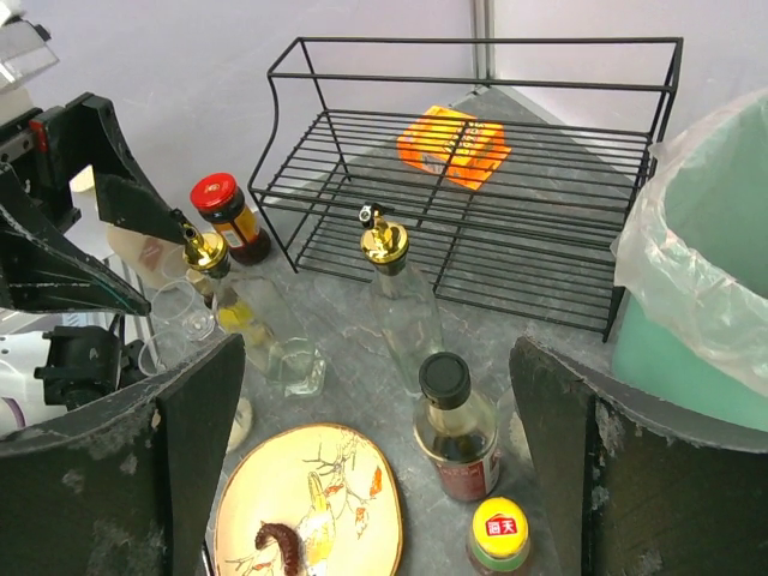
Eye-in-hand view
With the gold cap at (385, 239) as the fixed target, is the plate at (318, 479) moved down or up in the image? up
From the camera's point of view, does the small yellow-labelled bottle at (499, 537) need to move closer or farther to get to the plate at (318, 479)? farther
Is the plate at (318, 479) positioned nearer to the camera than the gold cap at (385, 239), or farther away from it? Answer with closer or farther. farther
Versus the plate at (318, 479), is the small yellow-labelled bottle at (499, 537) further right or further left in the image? right
